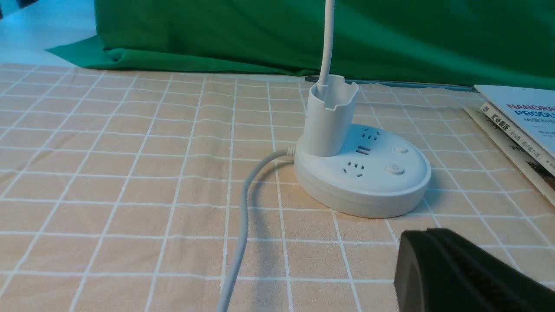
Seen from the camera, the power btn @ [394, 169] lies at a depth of 0.366 m.
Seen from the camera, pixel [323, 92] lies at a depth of 0.368 m.
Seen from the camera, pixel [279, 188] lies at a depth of 0.385 m.
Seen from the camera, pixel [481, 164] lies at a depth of 0.452 m.
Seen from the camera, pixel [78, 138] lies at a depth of 0.429 m.
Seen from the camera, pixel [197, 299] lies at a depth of 0.273 m.
